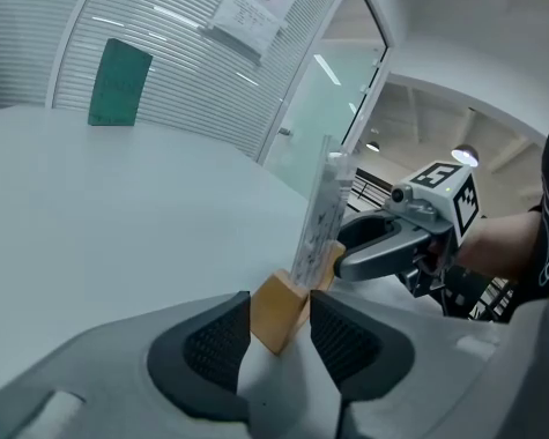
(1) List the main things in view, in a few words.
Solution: Table, green block, wooden piece, clear plastic piece, two grippers, person's arm, blinds, glass door, lamps
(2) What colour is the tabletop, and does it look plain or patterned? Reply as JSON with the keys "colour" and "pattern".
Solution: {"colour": "white", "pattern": "plain"}
(3) depth from camera for the spot at [440, 128]
Solution: 308.1cm
(4) distance camera the spot at [354, 334]
Solution: 6.7cm
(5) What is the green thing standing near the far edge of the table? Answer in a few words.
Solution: A green rectangular block
(6) Would you say the spot at [325, 207] lies more than 5cm from where the camera is?
Solution: yes
(7) quick q: the small wooden block at [277, 312] under 8.3cm from the cam?
Solution: no
